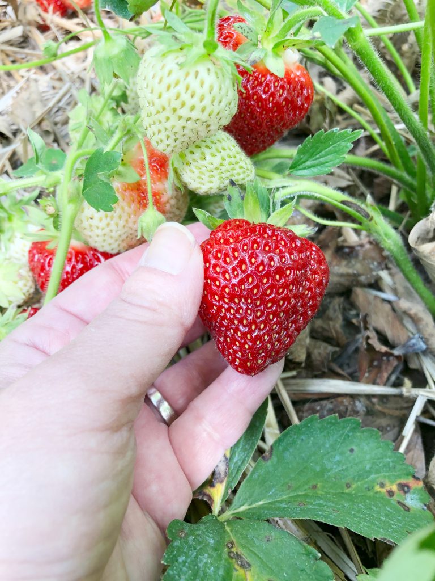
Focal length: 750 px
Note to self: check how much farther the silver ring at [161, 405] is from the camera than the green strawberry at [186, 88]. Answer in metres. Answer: Approximately 0.060 m
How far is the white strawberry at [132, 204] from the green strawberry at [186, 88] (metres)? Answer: Approximately 0.053 m
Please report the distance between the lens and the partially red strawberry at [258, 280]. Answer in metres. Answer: Approximately 0.203 m
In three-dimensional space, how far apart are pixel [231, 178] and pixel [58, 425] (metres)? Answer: Approximately 0.086 m
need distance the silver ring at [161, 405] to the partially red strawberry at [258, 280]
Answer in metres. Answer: Approximately 0.074 m
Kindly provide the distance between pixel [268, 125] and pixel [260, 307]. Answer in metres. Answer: Approximately 0.063 m
